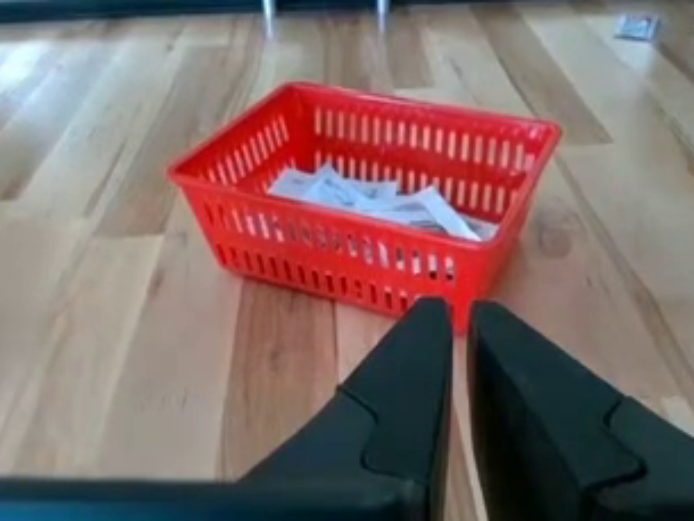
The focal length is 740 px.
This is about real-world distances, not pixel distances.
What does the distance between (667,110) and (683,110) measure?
0.011 meters

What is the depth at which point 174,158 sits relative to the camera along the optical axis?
1.522 ft

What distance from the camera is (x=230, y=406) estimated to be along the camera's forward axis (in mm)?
287

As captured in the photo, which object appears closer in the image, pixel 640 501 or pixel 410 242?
pixel 640 501

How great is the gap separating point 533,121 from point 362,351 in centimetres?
13.5

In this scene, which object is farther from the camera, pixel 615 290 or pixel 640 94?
pixel 640 94

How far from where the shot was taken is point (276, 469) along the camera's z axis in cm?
6.0

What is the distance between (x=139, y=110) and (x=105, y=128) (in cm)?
3.3

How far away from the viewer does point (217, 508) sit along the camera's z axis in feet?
0.115

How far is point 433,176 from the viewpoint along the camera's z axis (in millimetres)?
383

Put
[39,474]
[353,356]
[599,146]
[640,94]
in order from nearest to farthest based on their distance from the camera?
1. [39,474]
2. [353,356]
3. [599,146]
4. [640,94]

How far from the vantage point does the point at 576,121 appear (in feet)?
1.555

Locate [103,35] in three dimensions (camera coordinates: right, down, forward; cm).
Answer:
(-21.9, -20.4, 66.9)

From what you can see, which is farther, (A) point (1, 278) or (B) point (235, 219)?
(A) point (1, 278)

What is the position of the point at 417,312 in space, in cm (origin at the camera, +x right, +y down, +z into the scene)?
(1.0, 0.7, 9.9)

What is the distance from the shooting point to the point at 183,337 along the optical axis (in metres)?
0.323

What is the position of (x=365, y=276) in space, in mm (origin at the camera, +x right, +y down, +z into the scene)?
(8, 6, 310)

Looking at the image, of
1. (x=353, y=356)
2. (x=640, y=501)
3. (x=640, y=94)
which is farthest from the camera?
(x=640, y=94)

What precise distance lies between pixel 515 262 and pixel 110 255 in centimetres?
20.1

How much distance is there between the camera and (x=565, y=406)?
72mm

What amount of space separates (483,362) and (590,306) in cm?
24.9

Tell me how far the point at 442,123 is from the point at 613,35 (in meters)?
0.323

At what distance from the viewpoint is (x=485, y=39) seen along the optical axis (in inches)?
24.06
